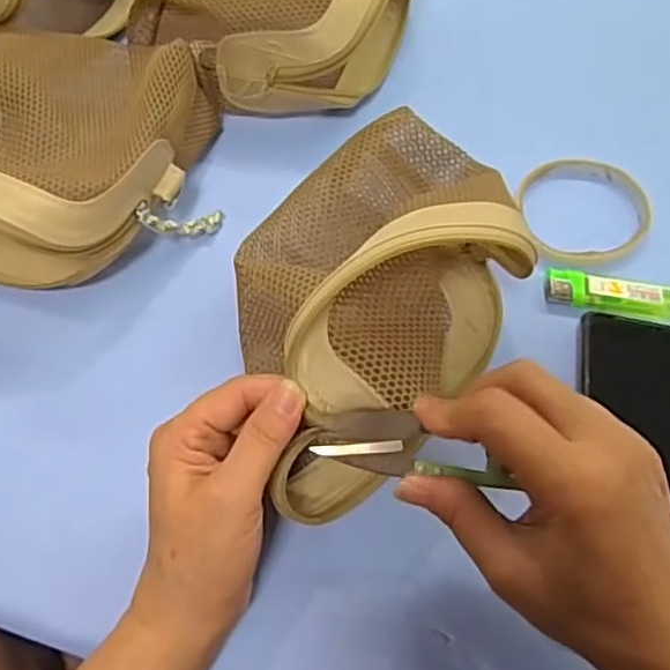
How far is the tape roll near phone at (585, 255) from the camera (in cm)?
43.8
